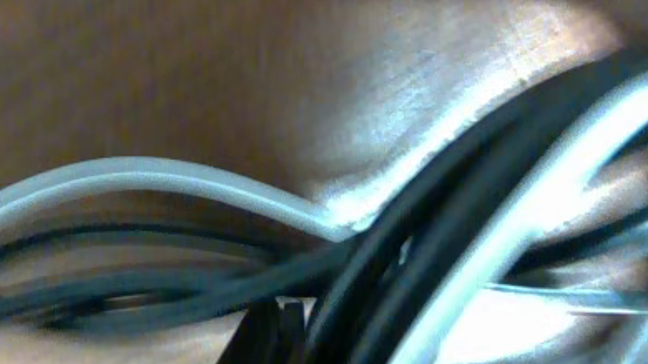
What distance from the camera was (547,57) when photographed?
86 mm

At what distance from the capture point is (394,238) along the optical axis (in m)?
0.089

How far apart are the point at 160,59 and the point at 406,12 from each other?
0.126ft

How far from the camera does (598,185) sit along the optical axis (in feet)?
0.322

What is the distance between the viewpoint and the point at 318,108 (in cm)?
8.6

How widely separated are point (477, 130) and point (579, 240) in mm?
31

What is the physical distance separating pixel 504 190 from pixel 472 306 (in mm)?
28

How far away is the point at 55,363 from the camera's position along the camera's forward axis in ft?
0.338

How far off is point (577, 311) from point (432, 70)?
59 mm

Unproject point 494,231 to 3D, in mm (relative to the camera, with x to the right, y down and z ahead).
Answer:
(28, 8, 90)

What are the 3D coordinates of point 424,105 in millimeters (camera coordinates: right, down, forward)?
(16, -13, 88)

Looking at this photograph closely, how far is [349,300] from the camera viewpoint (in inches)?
3.48

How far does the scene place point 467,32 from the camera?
0.273 ft

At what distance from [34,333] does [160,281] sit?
0.090 ft

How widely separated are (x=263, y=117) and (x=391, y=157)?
0.88 inches

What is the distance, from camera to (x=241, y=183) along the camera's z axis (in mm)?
90

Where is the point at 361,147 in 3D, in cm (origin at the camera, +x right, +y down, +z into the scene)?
(0.6, -0.6, 9.0)

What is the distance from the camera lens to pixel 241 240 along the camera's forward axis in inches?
3.71
